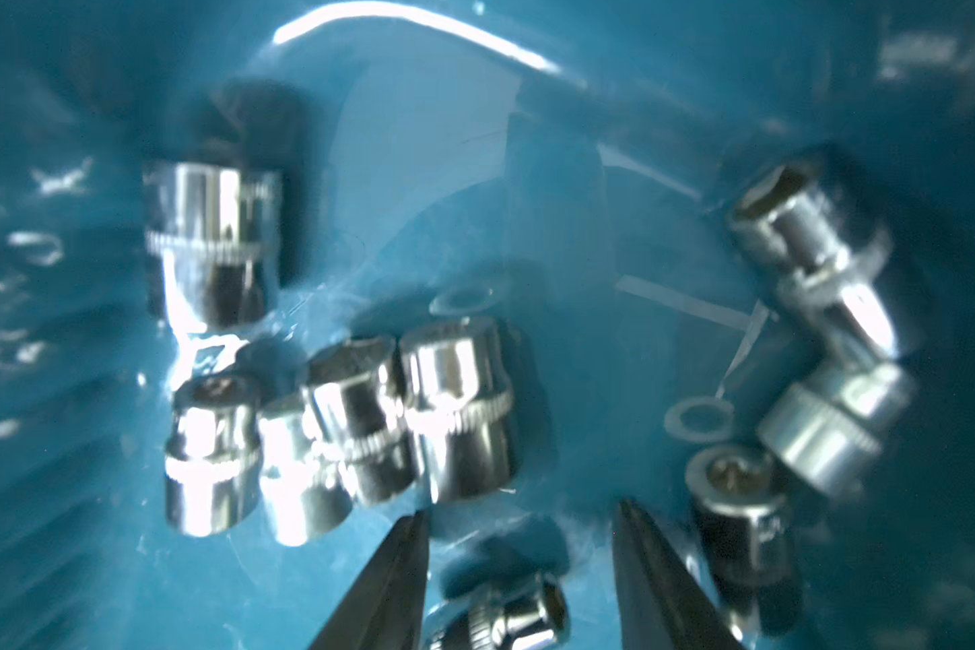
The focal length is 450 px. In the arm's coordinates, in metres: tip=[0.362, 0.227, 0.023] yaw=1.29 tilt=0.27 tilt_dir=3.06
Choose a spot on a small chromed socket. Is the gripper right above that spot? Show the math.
Small chromed socket: at (499, 627)
Spot straight below the gripper: (518, 526)
Offset right in the picture ≈ -0.003 m
Offset up in the picture ≈ -0.011 m
Picture right, in the arm's axes = (cos(yaw), sin(yaw)) = (cos(1.29), sin(1.29)) = (0.277, 0.961)
Picture up, in the arm's axes = (-sin(yaw), cos(yaw)) = (-0.961, 0.277)
Move = offset right * picture right + offset up * picture up = -0.003 * (0.277, 0.961) + (-0.011) * (-0.961, 0.277) = (0.010, -0.006) m
Goal = tip + move = (0.362, 0.227) + (0.010, -0.006) = (0.372, 0.221) m
Length of the move = sqrt(0.010^2 + (-0.006)^2) = 0.012 m
Lined up (within 0.02 m)? 0.012 < 0.02, so yes
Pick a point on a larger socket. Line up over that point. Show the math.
Larger socket: at (210, 243)
Spot straight below the gripper: (518, 526)
Offset right in the picture ≈ -0.048 m
Offset up in the picture ≈ 0.060 m
Picture right, in the arm's axes = (cos(yaw), sin(yaw)) = (cos(1.29), sin(1.29)) = (0.277, 0.961)
Picture up, in the arm's axes = (-sin(yaw), cos(yaw)) = (-0.961, 0.277)
Move = offset right * picture right + offset up * picture up = -0.048 * (0.277, 0.961) + 0.060 * (-0.961, 0.277) = (-0.071, -0.030) m
Goal = tip + move = (0.362, 0.227) + (-0.071, -0.030) = (0.291, 0.197) m
Length of the move = sqrt((-0.071)^2 + (-0.030)^2) = 0.077 m
Lined up before moving (within 0.02 m)? 0.077 >= 0.02, so no
